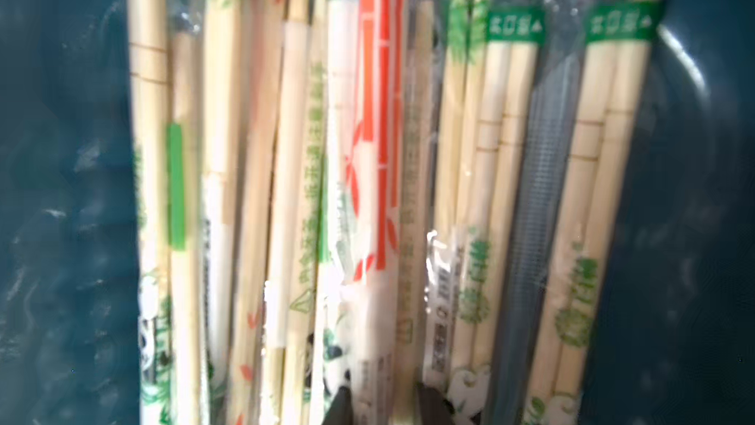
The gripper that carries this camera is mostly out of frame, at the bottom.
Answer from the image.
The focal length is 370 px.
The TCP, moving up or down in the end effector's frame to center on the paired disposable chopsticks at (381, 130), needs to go 3 inches up.
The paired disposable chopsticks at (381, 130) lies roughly 3 inches from the fingertips.
